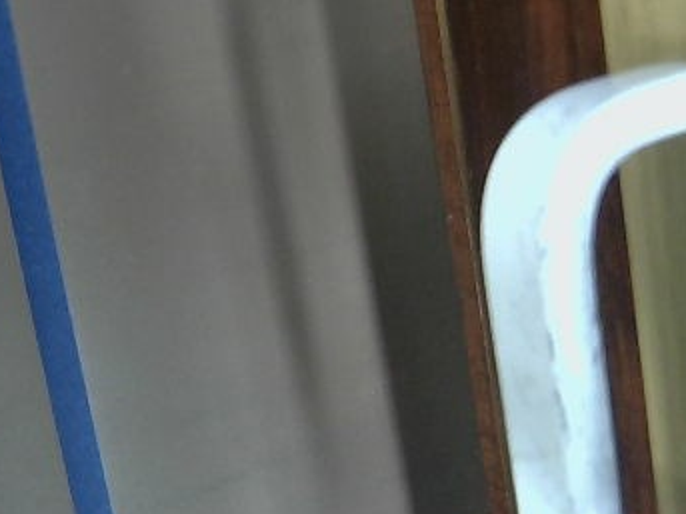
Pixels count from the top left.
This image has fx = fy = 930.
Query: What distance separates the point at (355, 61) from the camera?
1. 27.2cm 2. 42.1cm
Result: 1.
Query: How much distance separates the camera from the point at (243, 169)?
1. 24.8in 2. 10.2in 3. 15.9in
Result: 2.
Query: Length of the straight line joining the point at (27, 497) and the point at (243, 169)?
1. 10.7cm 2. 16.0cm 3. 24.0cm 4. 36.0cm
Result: 1.
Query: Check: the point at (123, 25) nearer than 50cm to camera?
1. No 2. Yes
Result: 2.
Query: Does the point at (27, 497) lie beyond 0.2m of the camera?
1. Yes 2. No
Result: 1.
